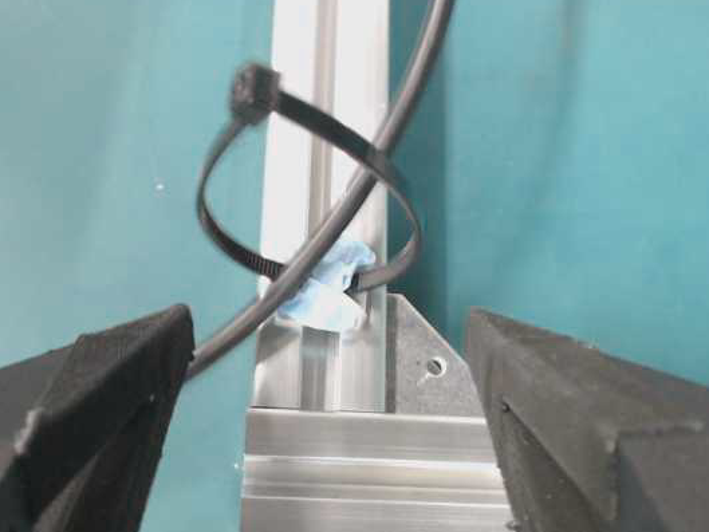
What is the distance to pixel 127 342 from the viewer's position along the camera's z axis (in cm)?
11.5

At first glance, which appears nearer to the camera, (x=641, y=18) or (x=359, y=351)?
(x=359, y=351)

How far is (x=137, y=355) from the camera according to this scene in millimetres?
113

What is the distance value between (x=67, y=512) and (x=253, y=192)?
143 mm

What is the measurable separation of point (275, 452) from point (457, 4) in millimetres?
151

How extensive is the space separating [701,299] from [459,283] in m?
0.067

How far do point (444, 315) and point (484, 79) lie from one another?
0.245ft

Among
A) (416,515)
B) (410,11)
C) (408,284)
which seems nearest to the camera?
(416,515)

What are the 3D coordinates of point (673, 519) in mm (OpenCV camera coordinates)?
(26, 21, 71)

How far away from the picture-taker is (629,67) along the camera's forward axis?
264 millimetres

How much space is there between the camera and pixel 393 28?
0.260 meters

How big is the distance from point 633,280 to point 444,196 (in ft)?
0.183

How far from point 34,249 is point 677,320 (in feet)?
0.559

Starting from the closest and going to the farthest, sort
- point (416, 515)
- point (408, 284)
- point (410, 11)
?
point (416, 515) < point (408, 284) < point (410, 11)

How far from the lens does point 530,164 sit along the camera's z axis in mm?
248

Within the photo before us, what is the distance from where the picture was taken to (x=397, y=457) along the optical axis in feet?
0.624

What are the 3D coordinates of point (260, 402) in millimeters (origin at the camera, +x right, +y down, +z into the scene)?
(-21, 30, 190)

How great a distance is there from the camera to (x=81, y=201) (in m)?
0.230

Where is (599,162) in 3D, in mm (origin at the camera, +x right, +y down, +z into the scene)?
(70, -29, 250)

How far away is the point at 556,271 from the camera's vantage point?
0.236 m

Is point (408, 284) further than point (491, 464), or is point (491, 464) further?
point (408, 284)

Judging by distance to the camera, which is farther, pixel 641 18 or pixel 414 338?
pixel 641 18

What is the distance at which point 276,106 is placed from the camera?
5.06 inches
